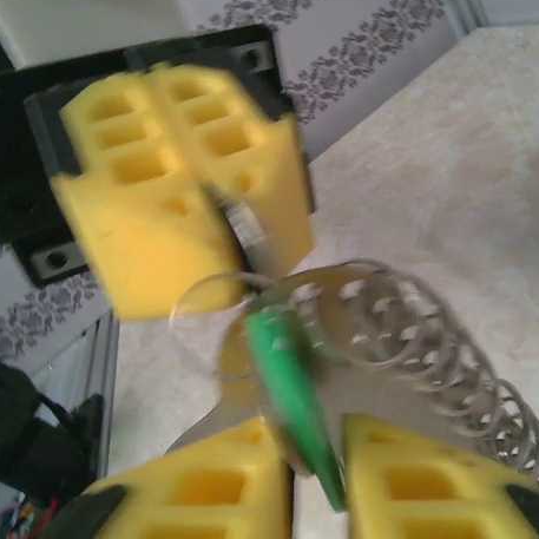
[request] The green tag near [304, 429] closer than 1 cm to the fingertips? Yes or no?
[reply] No
